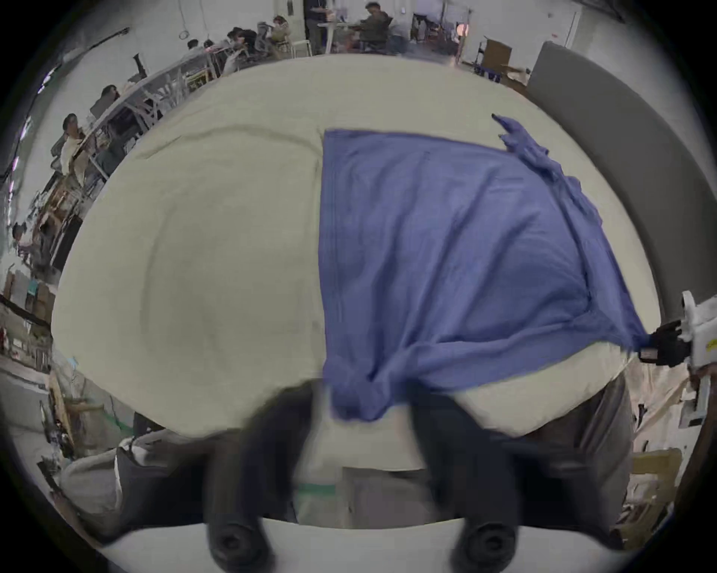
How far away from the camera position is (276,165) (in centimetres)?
24.9

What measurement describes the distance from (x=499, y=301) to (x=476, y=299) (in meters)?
0.034

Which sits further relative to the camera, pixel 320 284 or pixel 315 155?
pixel 315 155

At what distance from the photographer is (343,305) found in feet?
0.674

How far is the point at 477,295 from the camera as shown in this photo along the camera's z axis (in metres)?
0.209

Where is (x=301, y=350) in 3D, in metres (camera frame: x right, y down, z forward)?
(-0.058, 0.065, 0.204)

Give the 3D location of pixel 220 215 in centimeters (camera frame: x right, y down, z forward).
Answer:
(-17.6, -9.2, 22.5)

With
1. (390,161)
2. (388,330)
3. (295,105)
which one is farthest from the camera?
(295,105)

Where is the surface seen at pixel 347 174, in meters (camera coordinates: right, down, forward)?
(-0.014, -0.142, 0.243)

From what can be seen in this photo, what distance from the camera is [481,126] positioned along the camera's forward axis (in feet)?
1.106

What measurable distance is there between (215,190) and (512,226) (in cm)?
41.0

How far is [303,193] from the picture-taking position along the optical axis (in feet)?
0.756

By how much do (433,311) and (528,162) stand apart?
0.399m

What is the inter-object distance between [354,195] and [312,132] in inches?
6.65

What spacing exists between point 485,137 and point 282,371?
53.5 centimetres

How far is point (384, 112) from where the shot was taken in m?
0.319

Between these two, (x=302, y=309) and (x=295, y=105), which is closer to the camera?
(x=302, y=309)

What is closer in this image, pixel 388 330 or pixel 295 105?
pixel 388 330

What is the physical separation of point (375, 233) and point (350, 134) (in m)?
0.197

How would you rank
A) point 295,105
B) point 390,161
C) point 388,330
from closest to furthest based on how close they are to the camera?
point 388,330 < point 390,161 < point 295,105

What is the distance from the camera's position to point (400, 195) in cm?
23.2

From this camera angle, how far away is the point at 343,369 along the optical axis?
0.644 feet

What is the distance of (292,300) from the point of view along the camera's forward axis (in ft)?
0.699
